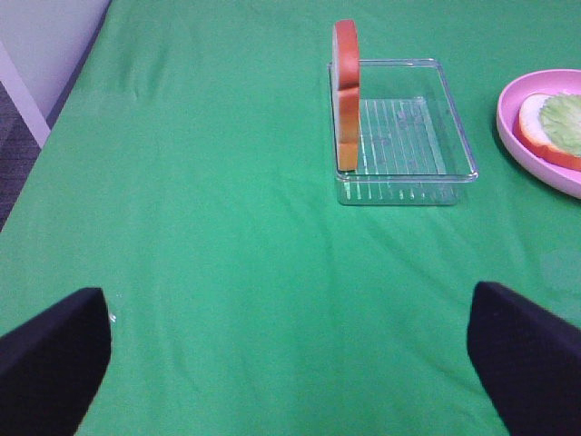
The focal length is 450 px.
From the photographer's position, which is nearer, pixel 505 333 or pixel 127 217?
pixel 505 333

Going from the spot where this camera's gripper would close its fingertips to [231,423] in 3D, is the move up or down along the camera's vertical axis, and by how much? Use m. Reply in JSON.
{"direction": "down", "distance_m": 0.133}

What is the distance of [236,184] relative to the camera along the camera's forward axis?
1.572 feet

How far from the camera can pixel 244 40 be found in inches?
26.08

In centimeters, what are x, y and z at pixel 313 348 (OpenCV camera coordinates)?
(2.0, 12.2, 36.5)

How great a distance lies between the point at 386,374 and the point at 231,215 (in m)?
0.21

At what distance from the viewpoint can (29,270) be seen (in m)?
0.41

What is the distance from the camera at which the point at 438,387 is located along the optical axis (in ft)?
1.13

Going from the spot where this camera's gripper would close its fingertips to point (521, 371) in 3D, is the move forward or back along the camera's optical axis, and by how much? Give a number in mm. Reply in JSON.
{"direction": "back", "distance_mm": 22}

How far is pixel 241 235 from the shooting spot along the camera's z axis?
43.7 centimetres

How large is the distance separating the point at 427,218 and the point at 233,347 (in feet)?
0.74

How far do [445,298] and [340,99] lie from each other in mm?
202

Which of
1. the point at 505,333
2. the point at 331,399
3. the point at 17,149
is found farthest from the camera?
the point at 17,149

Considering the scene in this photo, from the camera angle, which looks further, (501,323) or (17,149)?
(17,149)

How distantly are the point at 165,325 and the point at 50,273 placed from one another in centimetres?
12.4

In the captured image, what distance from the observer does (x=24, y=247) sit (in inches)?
16.90

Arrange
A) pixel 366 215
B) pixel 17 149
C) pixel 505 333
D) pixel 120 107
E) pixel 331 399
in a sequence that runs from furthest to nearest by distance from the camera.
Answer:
pixel 17 149, pixel 120 107, pixel 366 215, pixel 331 399, pixel 505 333

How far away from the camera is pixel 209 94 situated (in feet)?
1.90

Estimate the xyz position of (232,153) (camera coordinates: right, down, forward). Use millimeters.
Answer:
(-64, -51, 511)

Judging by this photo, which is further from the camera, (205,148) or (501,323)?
(205,148)

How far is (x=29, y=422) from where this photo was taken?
0.281ft

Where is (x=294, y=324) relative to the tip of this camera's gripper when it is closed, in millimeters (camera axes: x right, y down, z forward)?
(5, 75, 257)

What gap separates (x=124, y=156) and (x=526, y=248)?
0.43m

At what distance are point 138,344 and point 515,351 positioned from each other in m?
0.33

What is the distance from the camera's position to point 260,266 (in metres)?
0.41

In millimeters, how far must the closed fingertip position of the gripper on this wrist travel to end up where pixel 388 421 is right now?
258

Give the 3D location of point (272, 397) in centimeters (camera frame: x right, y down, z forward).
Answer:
(-1.2, 15.1, 34.2)
